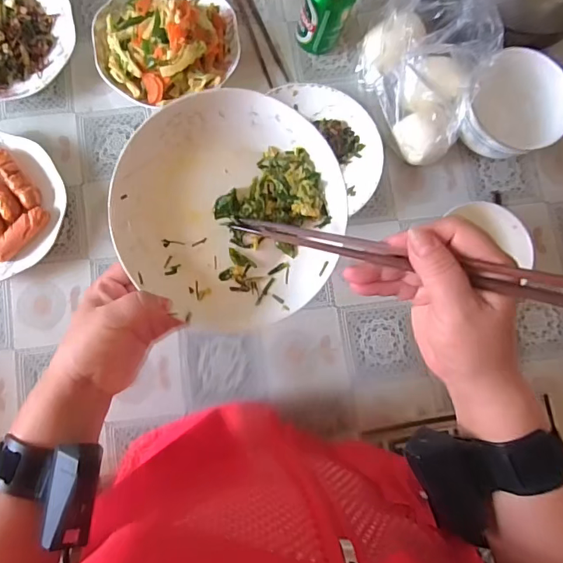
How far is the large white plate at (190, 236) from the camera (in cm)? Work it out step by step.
Edges: (227, 87), (227, 333)
Actual size: about 21.5 cm
Size in pixels = 333 - 87 = 246 px
Focal length: about 460 px
Depth = focal length * actual size / size in pixels = 460 * 21.5 / 246 = 40.2 cm
